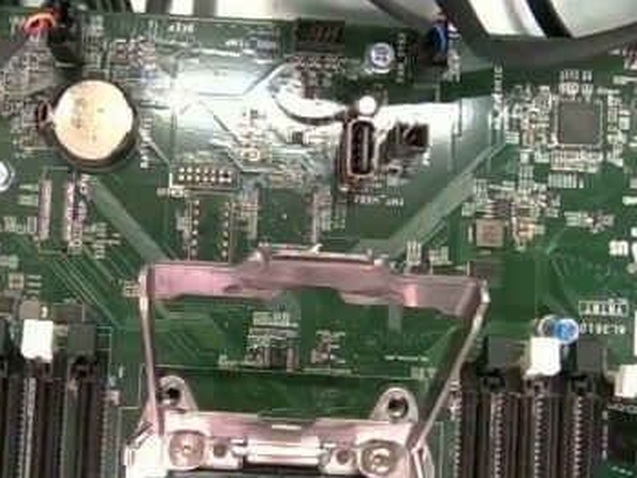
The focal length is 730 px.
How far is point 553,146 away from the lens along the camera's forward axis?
0.636ft

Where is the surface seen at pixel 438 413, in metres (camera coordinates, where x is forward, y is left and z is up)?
(0.180, -0.029, -0.043)

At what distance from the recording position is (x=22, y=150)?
0.177m

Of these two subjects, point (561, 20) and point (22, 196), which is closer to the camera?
point (22, 196)

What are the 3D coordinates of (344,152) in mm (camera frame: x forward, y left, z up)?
(179, -6, 21)

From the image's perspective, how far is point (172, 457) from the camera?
166 millimetres

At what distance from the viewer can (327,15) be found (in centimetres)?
20.4

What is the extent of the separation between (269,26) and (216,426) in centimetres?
10.1

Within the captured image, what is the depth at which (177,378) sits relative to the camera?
0.173 meters

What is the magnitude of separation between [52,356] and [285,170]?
0.239ft

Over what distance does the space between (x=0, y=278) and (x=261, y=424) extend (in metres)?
0.074

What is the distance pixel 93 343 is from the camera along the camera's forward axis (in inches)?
6.17

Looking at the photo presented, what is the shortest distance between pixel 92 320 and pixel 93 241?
2.0 cm

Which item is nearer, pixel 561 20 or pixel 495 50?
pixel 495 50

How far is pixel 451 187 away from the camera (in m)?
0.189

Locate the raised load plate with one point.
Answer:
[307, 281]

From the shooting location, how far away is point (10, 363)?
162mm
